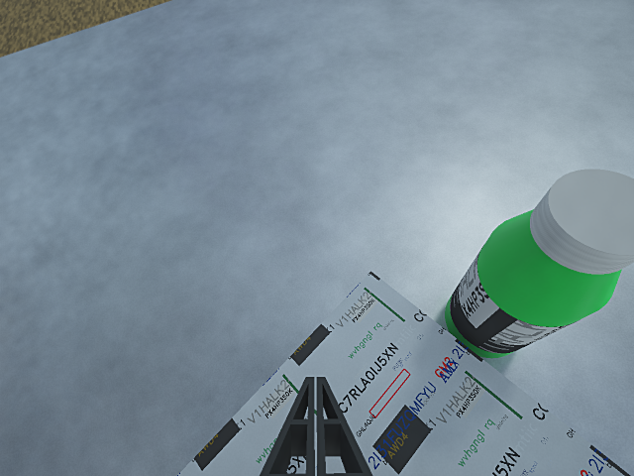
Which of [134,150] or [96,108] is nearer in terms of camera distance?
[134,150]

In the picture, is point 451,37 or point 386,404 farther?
point 451,37

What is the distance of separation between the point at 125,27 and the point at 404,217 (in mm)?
486

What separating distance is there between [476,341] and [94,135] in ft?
1.297

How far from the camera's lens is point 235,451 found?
158 millimetres

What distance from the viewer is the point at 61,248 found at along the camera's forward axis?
26.9 centimetres

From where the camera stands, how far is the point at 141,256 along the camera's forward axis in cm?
25.3

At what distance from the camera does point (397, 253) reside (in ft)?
0.734

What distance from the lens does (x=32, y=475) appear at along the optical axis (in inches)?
7.37

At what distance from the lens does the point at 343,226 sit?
0.789ft

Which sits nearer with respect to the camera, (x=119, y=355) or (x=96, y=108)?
(x=119, y=355)

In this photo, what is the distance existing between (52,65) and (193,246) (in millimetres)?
388

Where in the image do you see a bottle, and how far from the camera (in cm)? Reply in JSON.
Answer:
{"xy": [547, 265], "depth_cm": 10.5}

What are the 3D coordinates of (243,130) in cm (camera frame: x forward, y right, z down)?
(31.0, -7.1, -10.3)

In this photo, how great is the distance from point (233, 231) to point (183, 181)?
0.077m

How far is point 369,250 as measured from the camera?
0.228 m

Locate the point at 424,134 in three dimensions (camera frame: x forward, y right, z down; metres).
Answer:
(0.274, 0.092, -0.088)

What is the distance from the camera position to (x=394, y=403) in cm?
15.8
